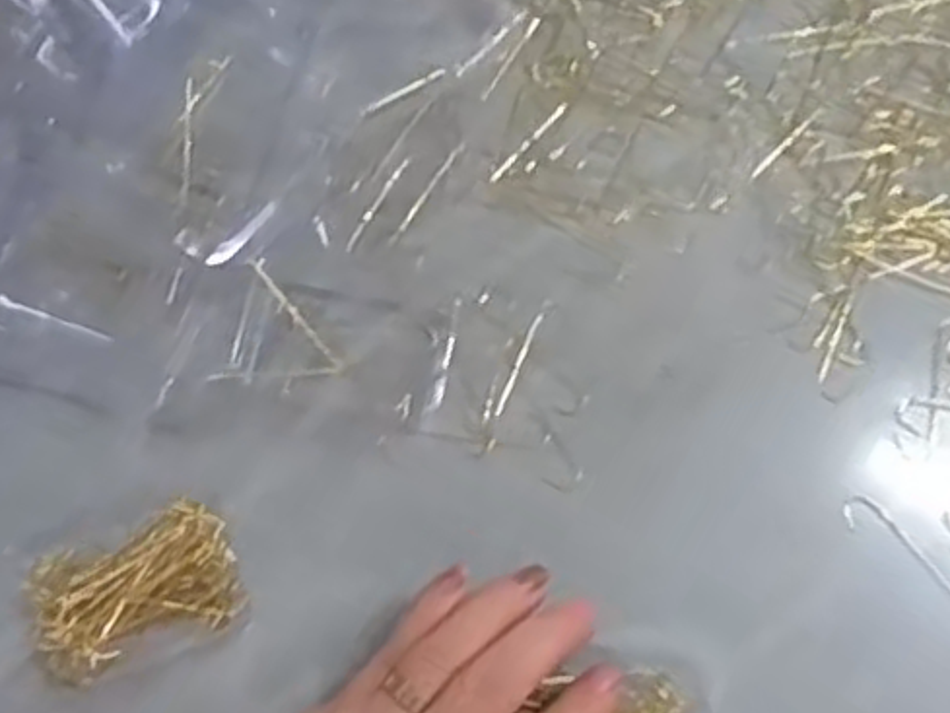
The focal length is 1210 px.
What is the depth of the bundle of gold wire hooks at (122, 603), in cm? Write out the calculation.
Opposite edges: (30, 639), (238, 558)
True size ≈ 7.7 cm
Apparent size = sqrt((238 - 30)^2 + (639 - 558)^2) = 223 px
Depth = focal length * true size / apparent size = 1210 * 7.7 / 223 = 41.8 cm
